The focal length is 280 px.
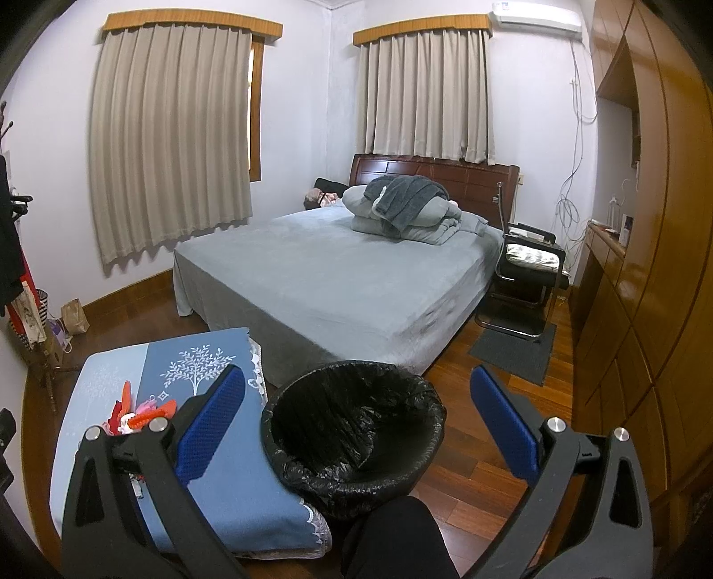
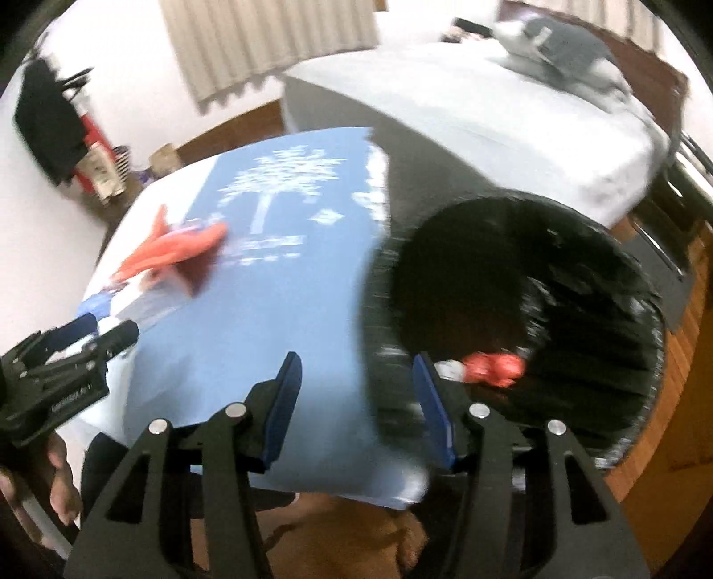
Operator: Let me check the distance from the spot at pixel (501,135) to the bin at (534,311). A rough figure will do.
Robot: About 402 millimetres
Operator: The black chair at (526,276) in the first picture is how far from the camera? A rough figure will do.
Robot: About 1424 millimetres
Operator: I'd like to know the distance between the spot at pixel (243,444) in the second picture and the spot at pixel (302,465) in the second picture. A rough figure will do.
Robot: About 162 millimetres
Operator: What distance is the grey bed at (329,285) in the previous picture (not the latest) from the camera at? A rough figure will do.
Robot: About 1123 millimetres
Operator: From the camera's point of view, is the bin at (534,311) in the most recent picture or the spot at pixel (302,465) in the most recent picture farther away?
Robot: The bin at (534,311) in the most recent picture
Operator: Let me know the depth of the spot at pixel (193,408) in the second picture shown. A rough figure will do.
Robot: About 223 millimetres
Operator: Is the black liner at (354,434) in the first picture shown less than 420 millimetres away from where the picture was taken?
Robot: No
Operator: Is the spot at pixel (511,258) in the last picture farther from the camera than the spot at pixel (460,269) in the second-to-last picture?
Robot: No
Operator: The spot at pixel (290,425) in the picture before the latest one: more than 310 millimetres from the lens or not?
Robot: Yes
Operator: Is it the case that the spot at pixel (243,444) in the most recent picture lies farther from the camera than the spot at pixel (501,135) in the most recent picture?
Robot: No
